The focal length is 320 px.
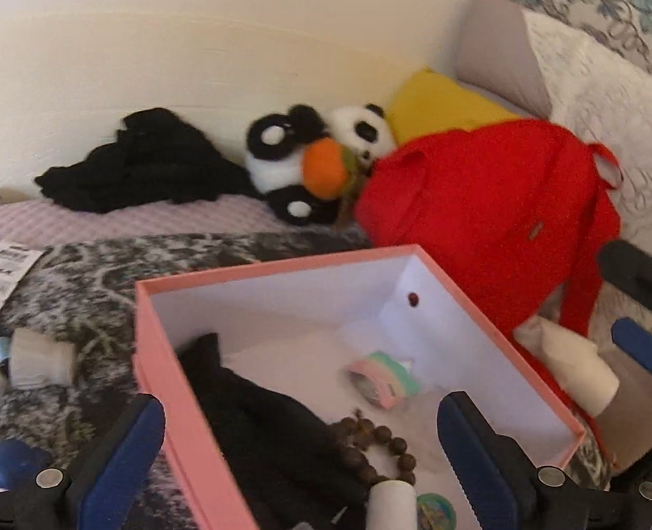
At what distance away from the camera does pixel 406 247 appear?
0.450 meters

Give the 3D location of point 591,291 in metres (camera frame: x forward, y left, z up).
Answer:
(0.409, -0.403, -0.033)

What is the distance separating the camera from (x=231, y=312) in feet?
1.123

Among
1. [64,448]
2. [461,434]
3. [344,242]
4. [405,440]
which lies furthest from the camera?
[344,242]

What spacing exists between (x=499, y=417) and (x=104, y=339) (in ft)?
1.591

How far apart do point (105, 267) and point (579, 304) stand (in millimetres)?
712

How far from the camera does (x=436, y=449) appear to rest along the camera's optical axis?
37.6 cm

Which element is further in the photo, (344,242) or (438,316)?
(344,242)

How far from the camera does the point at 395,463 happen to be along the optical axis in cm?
34.4

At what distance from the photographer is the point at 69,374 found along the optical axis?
0.870 feet

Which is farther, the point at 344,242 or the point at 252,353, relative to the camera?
the point at 344,242

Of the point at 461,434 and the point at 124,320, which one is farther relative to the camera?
the point at 124,320

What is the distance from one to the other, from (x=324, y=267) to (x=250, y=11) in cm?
53.2

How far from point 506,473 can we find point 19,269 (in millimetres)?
557

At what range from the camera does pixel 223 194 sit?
673 millimetres

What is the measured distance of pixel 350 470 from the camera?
11.46 inches

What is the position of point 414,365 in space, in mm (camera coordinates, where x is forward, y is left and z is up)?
(458, -126, -138)

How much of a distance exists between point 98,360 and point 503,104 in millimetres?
875

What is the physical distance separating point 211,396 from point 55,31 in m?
0.639

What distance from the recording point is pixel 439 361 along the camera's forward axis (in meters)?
0.423

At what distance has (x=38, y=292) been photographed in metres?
0.345

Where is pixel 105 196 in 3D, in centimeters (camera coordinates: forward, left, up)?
(51.9, 39.0, 12.8)

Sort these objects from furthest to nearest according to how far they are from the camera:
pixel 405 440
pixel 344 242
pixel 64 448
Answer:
pixel 344 242
pixel 405 440
pixel 64 448
